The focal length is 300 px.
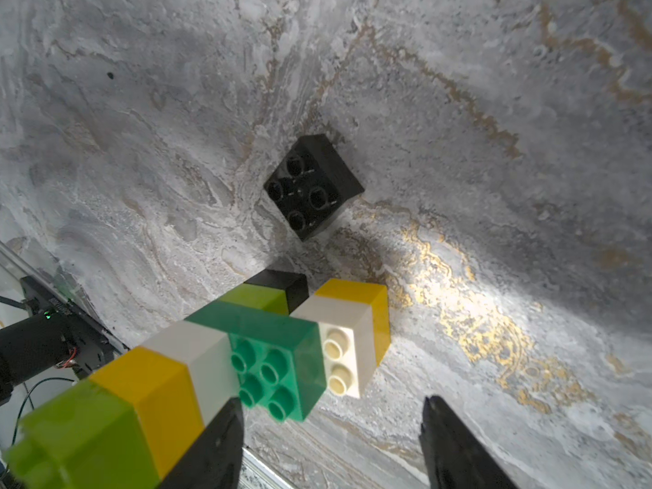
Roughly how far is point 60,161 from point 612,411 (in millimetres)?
403

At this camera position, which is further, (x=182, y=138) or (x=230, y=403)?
(x=182, y=138)

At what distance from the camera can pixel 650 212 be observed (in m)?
0.092

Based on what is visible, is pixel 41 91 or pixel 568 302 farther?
pixel 41 91

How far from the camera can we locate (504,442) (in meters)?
0.140

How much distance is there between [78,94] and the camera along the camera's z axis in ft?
0.768

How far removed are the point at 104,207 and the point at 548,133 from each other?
0.308m

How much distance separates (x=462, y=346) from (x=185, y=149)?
187 mm

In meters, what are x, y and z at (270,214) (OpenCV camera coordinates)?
(-0.031, -0.016, 0.173)

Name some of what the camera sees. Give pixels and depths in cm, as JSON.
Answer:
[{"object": "dark green crosspiece", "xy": [277, 353], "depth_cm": 11.2}, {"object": "loose black brick", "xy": [313, 192], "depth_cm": 12.7}]

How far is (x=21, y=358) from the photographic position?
0.355 metres

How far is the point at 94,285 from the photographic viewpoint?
1.054ft

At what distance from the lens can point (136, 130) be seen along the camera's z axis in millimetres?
212

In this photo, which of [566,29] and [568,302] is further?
[568,302]

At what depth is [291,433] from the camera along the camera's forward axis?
225mm

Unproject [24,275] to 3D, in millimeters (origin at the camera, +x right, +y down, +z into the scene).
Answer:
(-406, 39, 426)

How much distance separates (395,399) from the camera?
16.6 cm

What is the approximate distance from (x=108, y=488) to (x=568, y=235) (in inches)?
6.45
